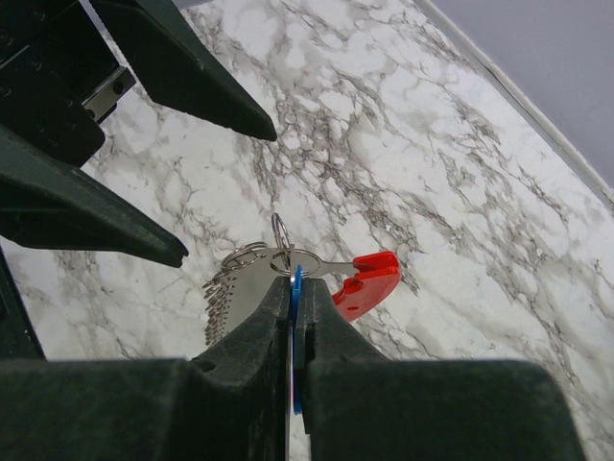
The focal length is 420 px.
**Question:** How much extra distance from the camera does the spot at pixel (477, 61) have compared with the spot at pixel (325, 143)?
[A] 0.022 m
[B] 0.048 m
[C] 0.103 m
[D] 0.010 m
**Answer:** C

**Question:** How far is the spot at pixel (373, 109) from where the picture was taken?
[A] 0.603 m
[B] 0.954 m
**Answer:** A

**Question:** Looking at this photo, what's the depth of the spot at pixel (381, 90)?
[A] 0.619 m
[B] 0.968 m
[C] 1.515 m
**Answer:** A

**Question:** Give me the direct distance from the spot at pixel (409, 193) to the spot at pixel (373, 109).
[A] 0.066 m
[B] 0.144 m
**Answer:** B

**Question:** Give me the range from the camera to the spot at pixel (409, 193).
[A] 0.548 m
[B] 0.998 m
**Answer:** A

